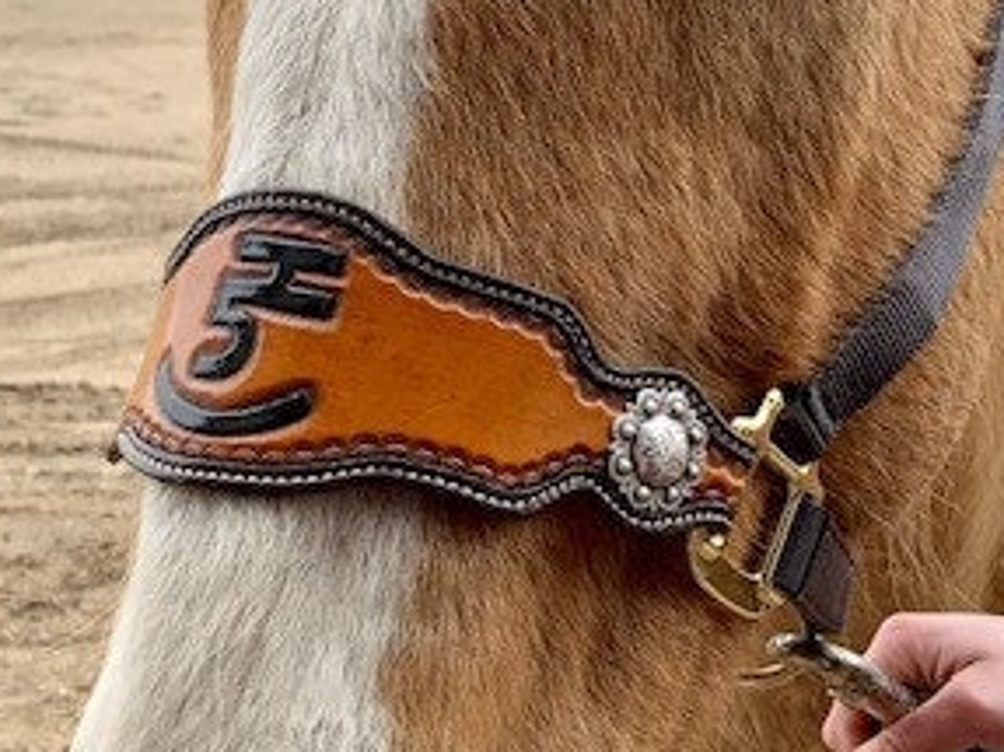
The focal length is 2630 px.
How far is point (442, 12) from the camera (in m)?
1.024
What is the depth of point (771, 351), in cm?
112.5
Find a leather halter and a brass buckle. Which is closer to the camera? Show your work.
Leather halter: at (526, 365), depth ≈ 101.5 cm
Brass buckle: at (760, 533), depth ≈ 113.7 cm
Comparison: 101.5 < 113.7
Answer: leather halter
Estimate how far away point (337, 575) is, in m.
0.975
